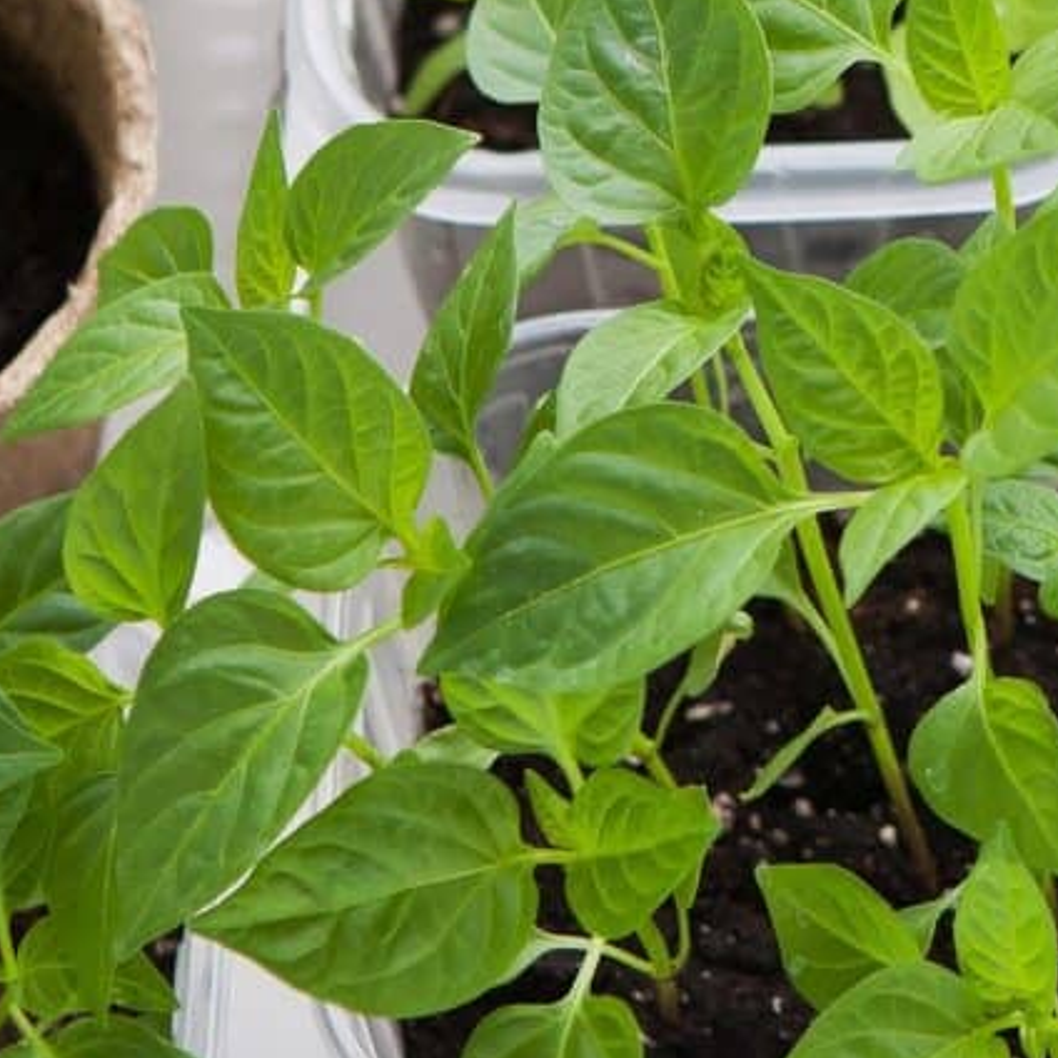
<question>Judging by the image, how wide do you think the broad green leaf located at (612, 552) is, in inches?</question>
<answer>1.0</answer>
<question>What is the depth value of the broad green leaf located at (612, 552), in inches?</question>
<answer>23.8</answer>
